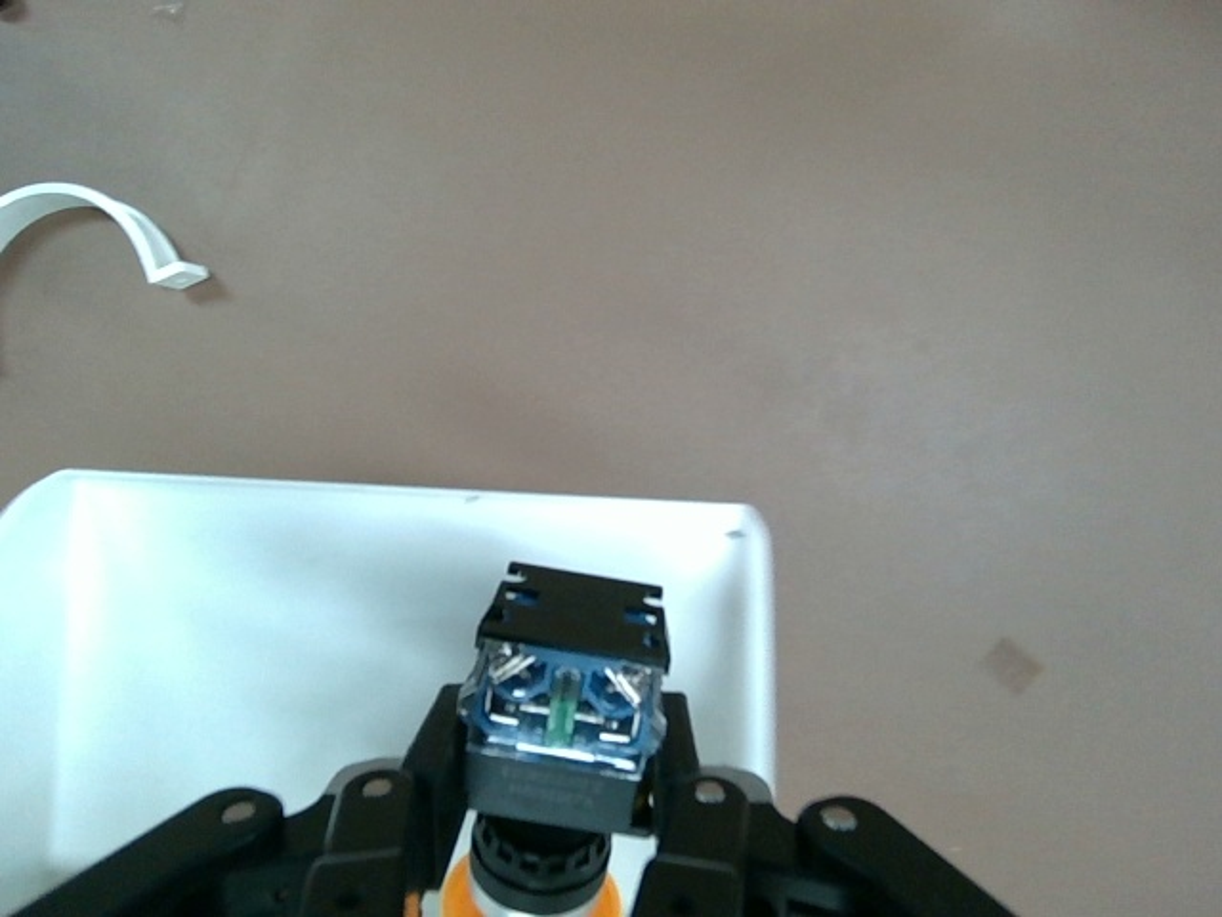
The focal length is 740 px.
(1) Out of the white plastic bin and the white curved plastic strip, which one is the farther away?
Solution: Looks like the white curved plastic strip.
